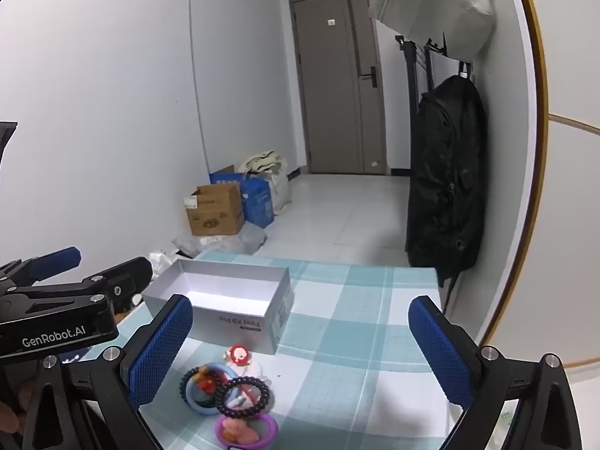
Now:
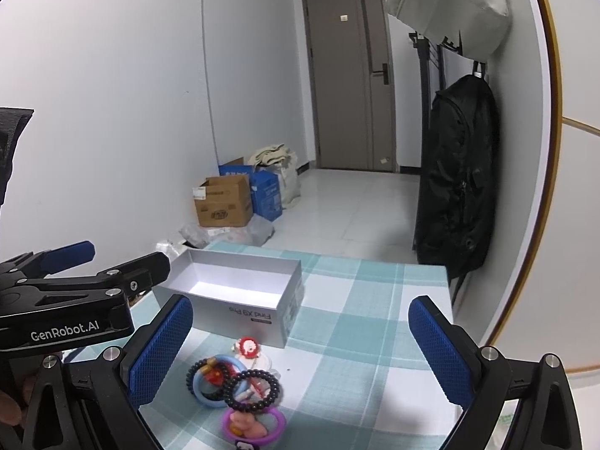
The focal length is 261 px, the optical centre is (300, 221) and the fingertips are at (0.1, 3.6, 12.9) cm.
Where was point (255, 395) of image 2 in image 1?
[247, 401]
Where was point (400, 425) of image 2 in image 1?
[393, 428]
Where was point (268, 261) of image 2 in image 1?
[256, 269]
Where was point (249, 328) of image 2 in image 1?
[239, 336]
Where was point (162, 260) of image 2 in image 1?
[145, 265]
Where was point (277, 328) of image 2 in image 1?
[267, 335]
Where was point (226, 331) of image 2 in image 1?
[217, 339]
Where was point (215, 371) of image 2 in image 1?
[207, 379]
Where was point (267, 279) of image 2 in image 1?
[256, 287]
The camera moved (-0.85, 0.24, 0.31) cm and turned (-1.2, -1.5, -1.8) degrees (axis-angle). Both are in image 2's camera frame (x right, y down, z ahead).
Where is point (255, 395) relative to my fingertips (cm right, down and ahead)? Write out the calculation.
In image 1: (247, 401)
Lens distortion: too large to triangulate
Depth by eye ≈ 21.2 cm
Right of the camera ≈ -4.4 cm
Down from the camera ≈ 17.1 cm
Offset = (right, down, depth) − fingertips = (-4.4, 17.1, 21.2) − (0.1, 3.6, 12.9) = (-4.5, 13.5, 8.3) cm
Would closing now pinch that exact spot? no
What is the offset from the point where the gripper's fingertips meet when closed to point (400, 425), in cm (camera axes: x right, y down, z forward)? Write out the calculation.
In image 1: (393, 428)
Lens distortion: too large to triangulate
Depth by eye ≈ 16.4 cm
Right of the camera ≈ 8.7 cm
Down from the camera ≈ 18.0 cm
Offset = (right, down, depth) − fingertips = (8.7, 18.0, 16.4) − (0.1, 3.6, 12.9) = (8.6, 14.4, 3.5) cm
Would closing now pinch that exact spot? no
